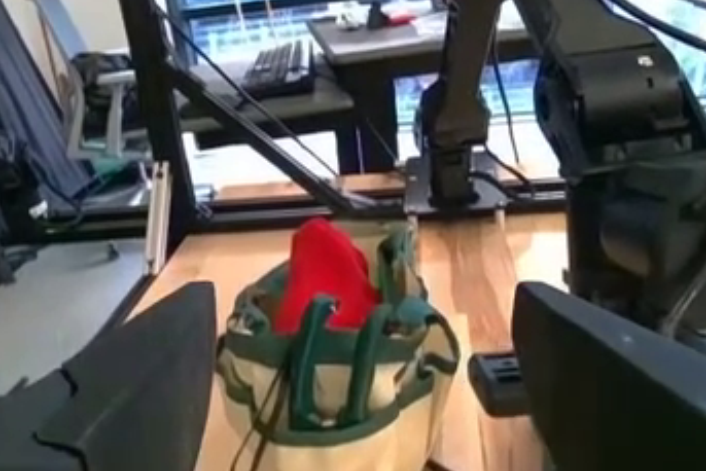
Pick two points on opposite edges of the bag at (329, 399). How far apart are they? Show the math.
Physical size ≈ 14.7 cm
Opposite edges: (233, 428), (458, 361)
Size in the image = √((458 − 233)² + (428 − 361)²) = 235 px
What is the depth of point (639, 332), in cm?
8.3
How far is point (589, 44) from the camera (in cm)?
39.4
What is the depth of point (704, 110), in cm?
35.7
